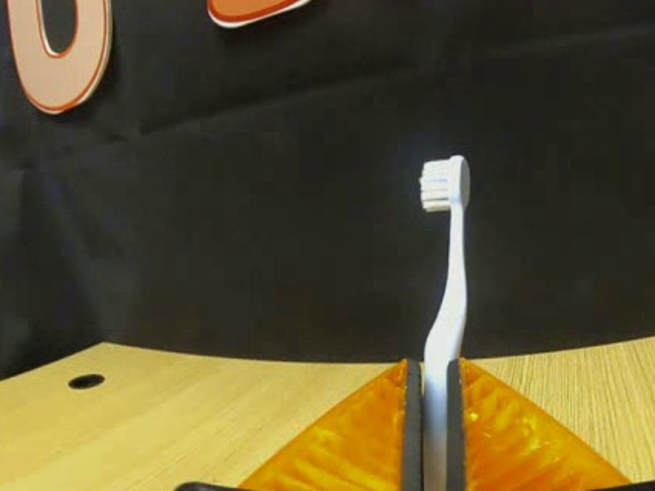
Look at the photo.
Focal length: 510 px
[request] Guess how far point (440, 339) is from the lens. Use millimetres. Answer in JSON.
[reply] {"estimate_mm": 155}
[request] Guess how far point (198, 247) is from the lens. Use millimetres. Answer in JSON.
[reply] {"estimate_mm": 563}
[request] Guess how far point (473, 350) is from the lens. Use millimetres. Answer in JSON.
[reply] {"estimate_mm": 484}
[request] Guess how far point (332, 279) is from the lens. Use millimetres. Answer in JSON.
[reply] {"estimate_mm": 507}
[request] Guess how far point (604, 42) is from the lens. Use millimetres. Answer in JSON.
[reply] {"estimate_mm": 289}
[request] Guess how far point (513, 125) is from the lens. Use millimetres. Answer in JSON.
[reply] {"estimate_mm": 353}
